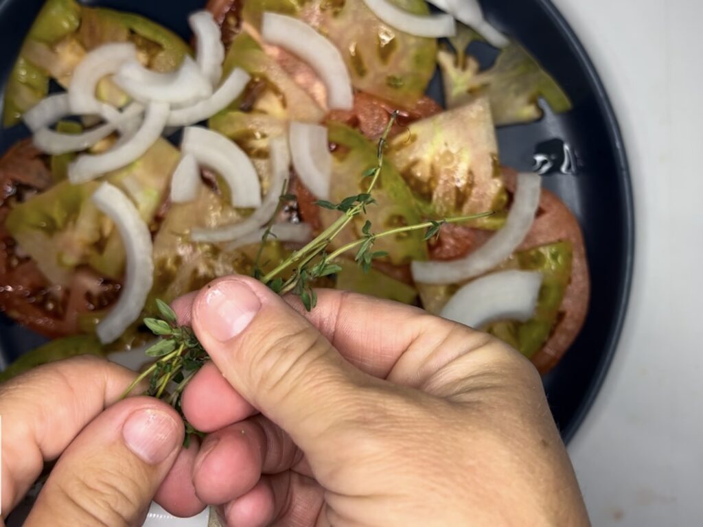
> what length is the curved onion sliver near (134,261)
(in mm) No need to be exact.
54 mm
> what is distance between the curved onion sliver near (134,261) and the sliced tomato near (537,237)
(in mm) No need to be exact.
148 mm
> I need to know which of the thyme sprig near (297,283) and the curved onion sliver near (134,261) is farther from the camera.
the curved onion sliver
